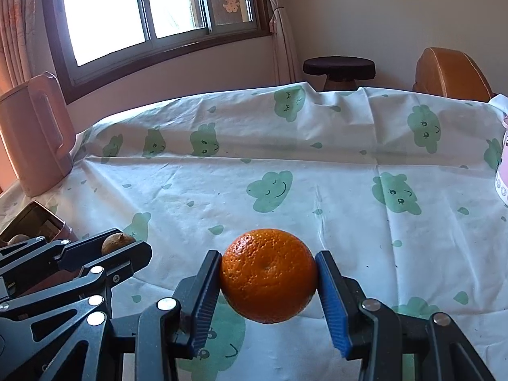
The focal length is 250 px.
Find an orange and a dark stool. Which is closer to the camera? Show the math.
Orange: at (269, 270), depth ≈ 9.8 cm
Dark stool: at (343, 72), depth ≈ 162.5 cm
Compare the depths: 9.8 < 162.5
Answer: orange
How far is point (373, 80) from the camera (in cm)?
196.6
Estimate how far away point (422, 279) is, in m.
0.139
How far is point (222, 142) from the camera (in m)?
0.308
